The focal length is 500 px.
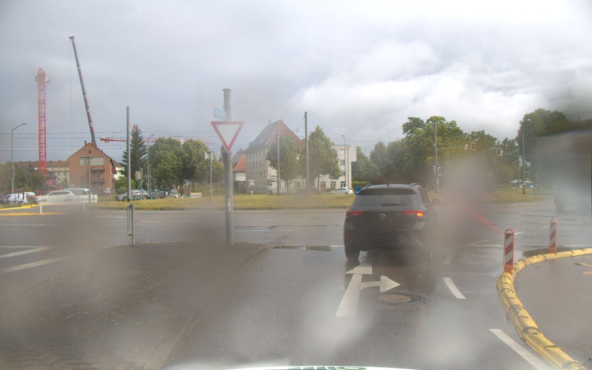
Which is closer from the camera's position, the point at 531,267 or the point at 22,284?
the point at 22,284

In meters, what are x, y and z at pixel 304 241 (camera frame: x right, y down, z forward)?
(0.07, 1.12, 9.81)

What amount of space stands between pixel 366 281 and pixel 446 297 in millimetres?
1983

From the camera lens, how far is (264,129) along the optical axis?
12.1 meters

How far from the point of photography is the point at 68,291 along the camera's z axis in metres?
7.02

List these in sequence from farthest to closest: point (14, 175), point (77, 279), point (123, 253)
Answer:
point (14, 175) → point (123, 253) → point (77, 279)

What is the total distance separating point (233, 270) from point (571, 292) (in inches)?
205

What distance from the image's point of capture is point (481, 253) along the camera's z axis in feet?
28.1

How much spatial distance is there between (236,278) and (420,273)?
11.4 feet

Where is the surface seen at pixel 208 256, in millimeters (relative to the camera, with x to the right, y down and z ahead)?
(-1856, 1435, 10037)

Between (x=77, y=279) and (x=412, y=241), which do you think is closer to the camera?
(x=77, y=279)

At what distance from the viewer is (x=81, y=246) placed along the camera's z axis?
14.1 metres

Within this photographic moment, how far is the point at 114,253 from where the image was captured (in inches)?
435

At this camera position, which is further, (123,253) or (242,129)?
(242,129)

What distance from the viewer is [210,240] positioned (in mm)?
11860

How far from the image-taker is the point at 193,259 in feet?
32.3

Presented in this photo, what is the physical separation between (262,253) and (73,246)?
6.23m

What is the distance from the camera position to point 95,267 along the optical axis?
30.2 ft

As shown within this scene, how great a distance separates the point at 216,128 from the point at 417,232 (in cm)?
538

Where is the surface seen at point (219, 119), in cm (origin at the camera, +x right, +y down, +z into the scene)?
(-201, -147, 1228)

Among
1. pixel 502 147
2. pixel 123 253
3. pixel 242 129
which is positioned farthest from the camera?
pixel 502 147

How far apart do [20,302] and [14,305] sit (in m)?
0.15

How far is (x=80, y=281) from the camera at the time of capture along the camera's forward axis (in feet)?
25.7
